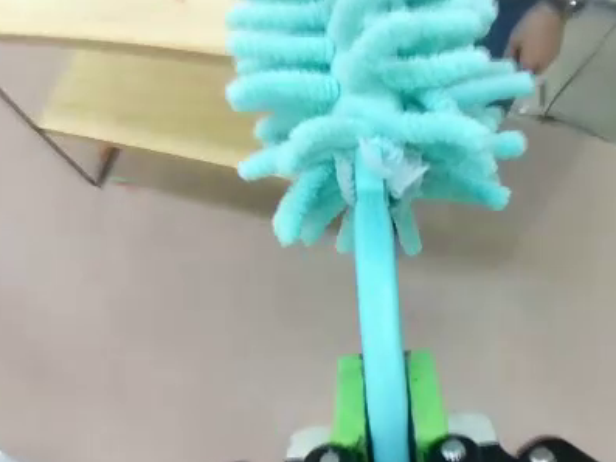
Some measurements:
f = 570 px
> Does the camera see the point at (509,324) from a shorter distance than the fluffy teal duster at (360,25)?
no
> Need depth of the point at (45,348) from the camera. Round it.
The distance from the camera to the point at (45,348) is 74 centimetres.
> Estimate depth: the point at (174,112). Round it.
The z-distance from the camera to the point at (174,112) is 57 centimetres.
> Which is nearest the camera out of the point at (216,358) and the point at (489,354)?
Comparing the point at (216,358) and the point at (489,354), the smaller distance from the camera belongs to the point at (489,354).
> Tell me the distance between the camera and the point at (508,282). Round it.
In camera coordinates, the point at (508,282) has a depth of 59 centimetres.
